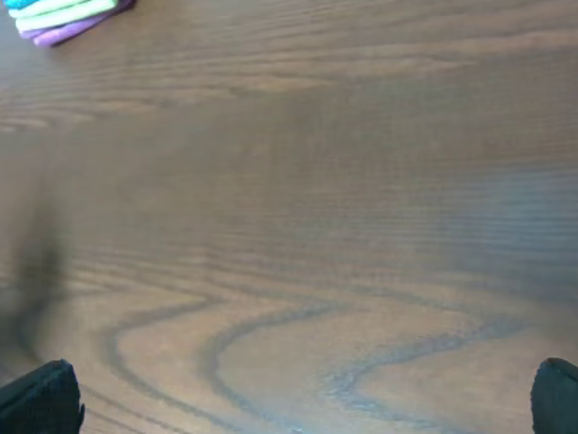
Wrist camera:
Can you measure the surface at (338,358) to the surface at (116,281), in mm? 202 mm.
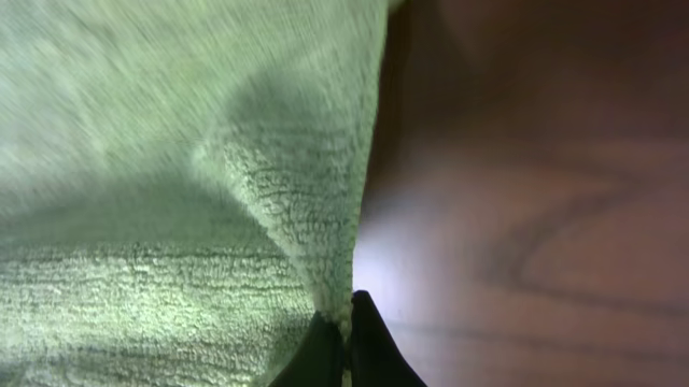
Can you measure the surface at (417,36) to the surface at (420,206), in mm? 64 mm.
